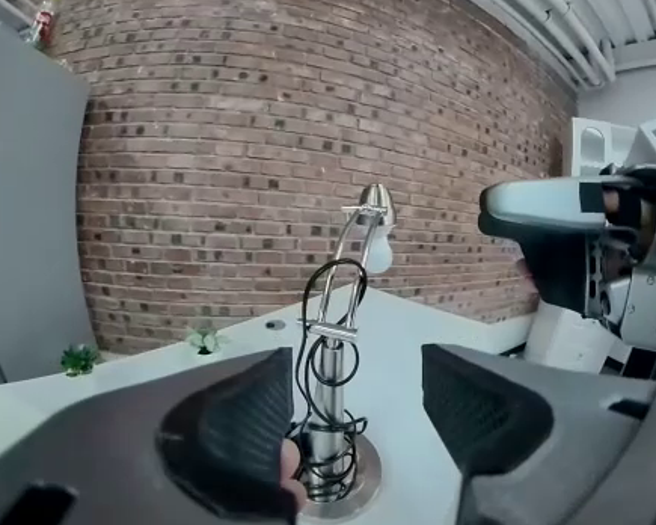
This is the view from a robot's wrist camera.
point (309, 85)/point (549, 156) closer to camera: point (309, 85)
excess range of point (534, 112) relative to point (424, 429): 74.0 centimetres
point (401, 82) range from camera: 83.4 centimetres
